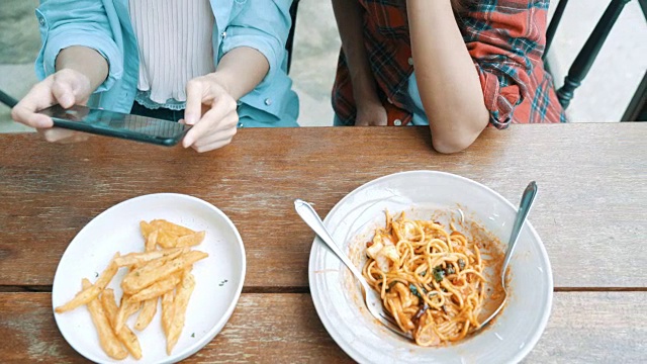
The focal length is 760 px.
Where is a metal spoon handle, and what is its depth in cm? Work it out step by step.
Location: (326, 236)
Edge pixels: (295, 199), (367, 288)
Size in the image = √((367 - 295)² + (288 - 199)²) = 114 px
True size ≈ 11.5 cm
Distance from the camera = focal length · true size / size in the image = 760 · 11.5 / 114 = 76.7 cm
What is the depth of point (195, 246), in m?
0.773
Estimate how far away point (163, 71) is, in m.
1.053
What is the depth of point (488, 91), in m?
0.872
